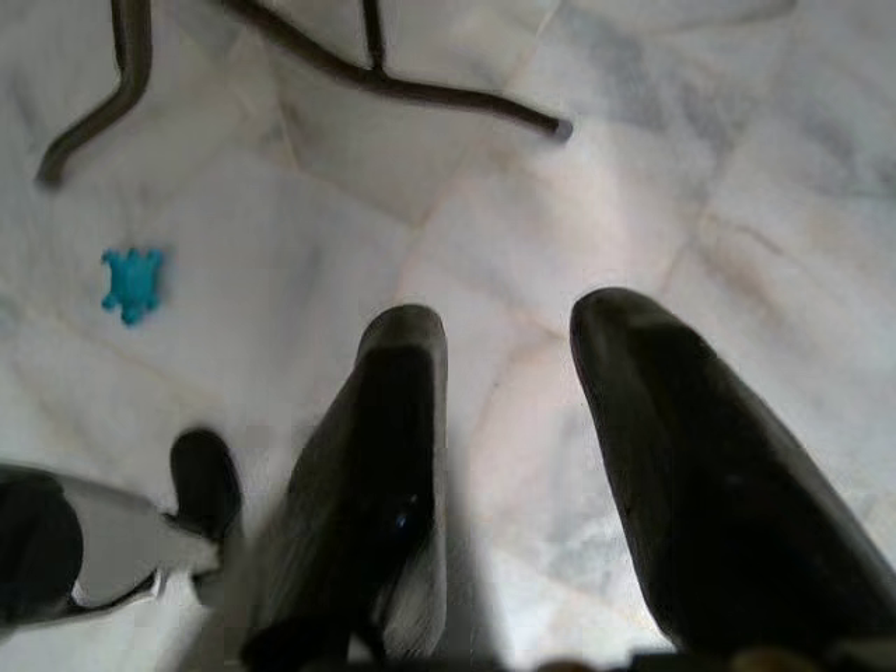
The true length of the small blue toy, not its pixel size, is 4 in.
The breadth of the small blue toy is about 2 in.
